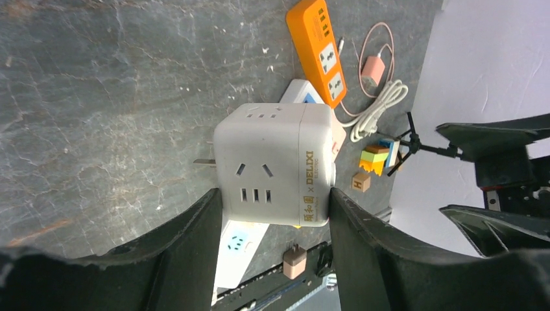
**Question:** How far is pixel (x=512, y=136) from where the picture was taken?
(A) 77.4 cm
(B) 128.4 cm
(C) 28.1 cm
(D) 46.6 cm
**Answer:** (C) 28.1 cm

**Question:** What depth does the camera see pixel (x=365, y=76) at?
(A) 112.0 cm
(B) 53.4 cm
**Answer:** (B) 53.4 cm

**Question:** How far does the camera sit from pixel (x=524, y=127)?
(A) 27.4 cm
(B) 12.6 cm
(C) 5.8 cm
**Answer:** (A) 27.4 cm

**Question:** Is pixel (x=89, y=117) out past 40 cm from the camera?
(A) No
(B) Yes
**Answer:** (A) No

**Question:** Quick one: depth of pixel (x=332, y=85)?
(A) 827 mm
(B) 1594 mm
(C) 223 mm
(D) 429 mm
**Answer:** (D) 429 mm

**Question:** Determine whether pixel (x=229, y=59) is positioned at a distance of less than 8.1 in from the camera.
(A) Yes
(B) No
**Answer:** (B) No

